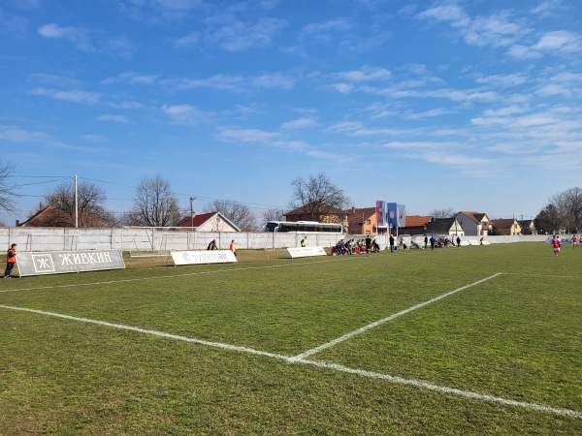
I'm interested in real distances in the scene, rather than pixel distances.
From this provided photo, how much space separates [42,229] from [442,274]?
3121cm

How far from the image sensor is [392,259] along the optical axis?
30594 mm

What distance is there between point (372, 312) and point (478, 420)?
541 cm

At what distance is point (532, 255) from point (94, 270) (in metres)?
34.4

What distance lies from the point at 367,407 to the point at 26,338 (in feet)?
19.8

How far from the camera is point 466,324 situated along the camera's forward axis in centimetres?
802

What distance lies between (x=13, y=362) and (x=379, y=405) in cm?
497

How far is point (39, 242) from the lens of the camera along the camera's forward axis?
33.3m

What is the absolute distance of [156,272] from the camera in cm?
2045

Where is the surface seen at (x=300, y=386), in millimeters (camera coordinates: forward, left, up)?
(4715, -107, -1946)

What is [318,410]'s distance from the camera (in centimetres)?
406

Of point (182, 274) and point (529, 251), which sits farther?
point (529, 251)

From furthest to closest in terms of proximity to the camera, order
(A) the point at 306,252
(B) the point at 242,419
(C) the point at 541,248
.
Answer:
(C) the point at 541,248, (A) the point at 306,252, (B) the point at 242,419

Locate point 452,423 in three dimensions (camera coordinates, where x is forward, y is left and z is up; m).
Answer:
(3.76, -1.49, -1.90)

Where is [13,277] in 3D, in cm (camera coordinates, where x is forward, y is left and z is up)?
(1833, 1249, -268)

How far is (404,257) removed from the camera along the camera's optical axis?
33094mm

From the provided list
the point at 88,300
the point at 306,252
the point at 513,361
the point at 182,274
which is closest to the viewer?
the point at 513,361

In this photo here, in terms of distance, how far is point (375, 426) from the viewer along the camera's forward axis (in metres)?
3.70

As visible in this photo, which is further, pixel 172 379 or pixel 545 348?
pixel 545 348

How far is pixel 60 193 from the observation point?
7106 centimetres

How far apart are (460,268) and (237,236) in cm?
3084

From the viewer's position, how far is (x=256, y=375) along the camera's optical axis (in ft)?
16.6

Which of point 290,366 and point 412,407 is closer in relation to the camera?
point 412,407
